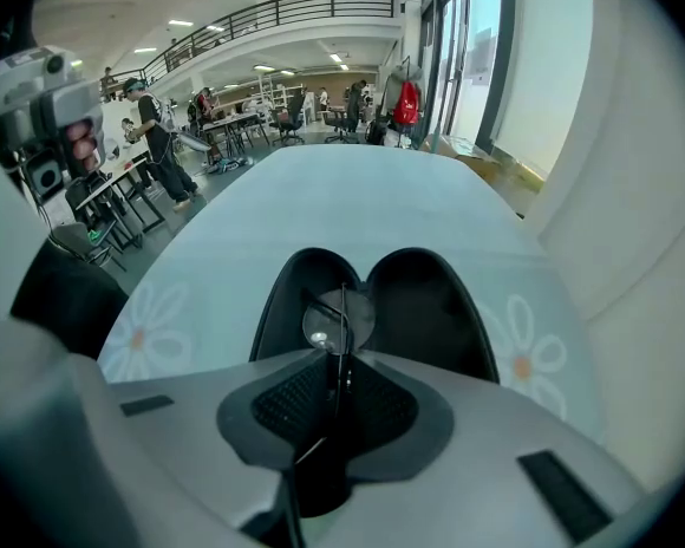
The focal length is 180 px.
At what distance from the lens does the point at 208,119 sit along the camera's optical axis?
2.156 metres

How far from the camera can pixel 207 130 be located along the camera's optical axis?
6.776 feet

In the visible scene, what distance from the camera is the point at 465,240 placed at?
0.202 meters

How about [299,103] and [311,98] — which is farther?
[311,98]

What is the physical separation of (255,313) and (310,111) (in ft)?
18.638

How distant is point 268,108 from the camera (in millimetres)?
3017

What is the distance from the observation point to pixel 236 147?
2.695 m

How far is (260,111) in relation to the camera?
3.021 metres

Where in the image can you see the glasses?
(339, 318)

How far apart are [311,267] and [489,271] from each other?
19.7 centimetres

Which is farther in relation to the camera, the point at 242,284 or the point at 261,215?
the point at 261,215

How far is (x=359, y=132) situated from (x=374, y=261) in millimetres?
4795

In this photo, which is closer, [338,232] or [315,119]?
[338,232]

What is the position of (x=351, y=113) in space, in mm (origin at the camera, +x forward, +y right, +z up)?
(2642, 177, 3053)

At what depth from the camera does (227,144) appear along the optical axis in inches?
98.25

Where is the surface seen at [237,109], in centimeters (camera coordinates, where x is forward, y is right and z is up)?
(257.3, -228.0, 352.9)

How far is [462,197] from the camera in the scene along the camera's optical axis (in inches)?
10.94

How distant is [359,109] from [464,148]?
319.8 cm
